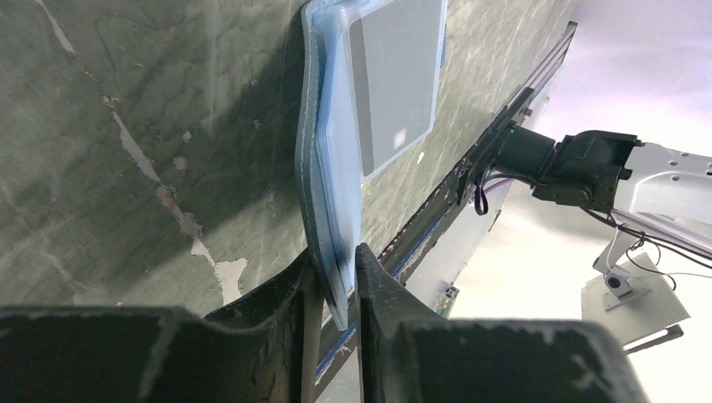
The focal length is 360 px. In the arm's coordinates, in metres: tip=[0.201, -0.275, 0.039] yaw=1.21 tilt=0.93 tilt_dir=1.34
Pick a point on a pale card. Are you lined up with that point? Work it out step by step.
Pale card: pixel (395, 84)
Spot straight below the gripper: (276, 207)
Error right in the image ≈ 0.067 m
Error up in the image ≈ 0.039 m
Image right, in the arm's axes = (cos(yaw), sin(yaw)) = (cos(1.21), sin(1.21)) = (0.353, 0.936)
Image up, in the arm's axes = (-sin(yaw), cos(yaw)) = (-0.936, 0.353)
Move = error right * image right + error up * image up = 0.067 * (0.353, 0.936) + 0.039 * (-0.936, 0.353) = (-0.013, 0.076) m
Goal = tip + move = (0.201, -0.275) + (-0.013, 0.076) = (0.188, -0.199) m
Distance to move = sqrt((-0.013)^2 + 0.076^2) = 0.077 m
Lined up (within 0.02 m)? 0.077 >= 0.02, so no
